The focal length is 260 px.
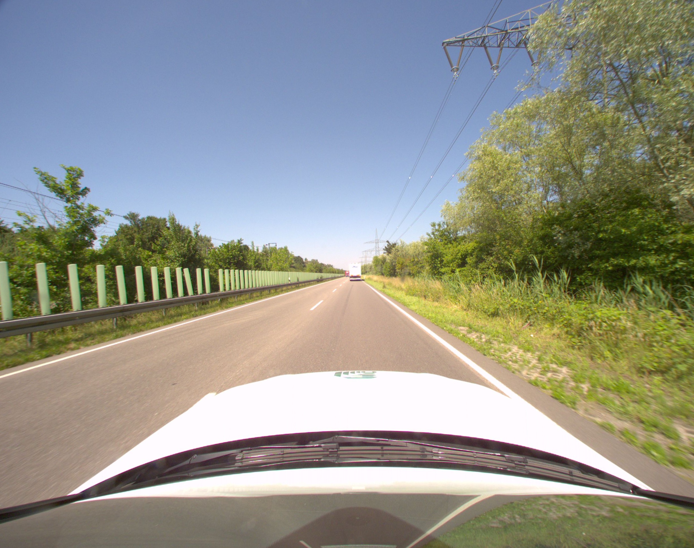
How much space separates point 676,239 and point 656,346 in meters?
4.05

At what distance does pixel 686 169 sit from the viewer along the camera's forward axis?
20.5ft

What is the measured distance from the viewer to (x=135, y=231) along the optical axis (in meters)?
11.7

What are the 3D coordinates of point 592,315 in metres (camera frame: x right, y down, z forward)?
(4.55, 0.81, 4.90)

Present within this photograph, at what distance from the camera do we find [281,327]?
7676 mm

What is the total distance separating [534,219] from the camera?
10936 mm

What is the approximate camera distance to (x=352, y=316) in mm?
9409

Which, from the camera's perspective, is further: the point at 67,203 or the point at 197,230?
the point at 197,230

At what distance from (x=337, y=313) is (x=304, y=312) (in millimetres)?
1465

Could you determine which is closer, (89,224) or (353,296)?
(89,224)

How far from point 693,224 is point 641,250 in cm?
105

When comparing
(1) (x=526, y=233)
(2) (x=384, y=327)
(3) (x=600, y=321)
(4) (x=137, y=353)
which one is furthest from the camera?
(1) (x=526, y=233)

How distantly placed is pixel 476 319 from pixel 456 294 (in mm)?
4434

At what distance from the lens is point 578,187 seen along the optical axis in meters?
7.65

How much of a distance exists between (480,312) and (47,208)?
15501mm

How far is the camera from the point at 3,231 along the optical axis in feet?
93.0

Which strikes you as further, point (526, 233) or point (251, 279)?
point (251, 279)

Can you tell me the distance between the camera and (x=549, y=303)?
256 inches

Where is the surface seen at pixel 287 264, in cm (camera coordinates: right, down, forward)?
(-901, -108, 3619)

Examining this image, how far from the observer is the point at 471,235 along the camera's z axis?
71.5ft

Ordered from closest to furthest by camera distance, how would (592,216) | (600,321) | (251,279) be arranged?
(600,321)
(592,216)
(251,279)

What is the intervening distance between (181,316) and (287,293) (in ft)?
41.2

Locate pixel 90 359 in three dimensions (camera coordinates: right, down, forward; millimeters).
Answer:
(-4973, 1645, 4950)
